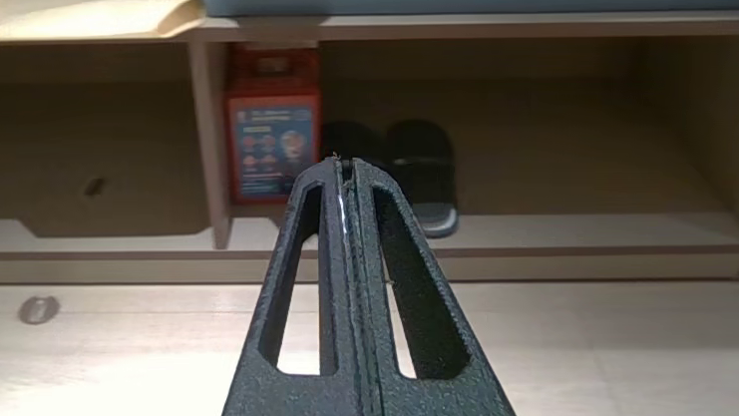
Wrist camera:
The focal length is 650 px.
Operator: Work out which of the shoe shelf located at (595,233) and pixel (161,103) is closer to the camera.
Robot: The shoe shelf located at (595,233)
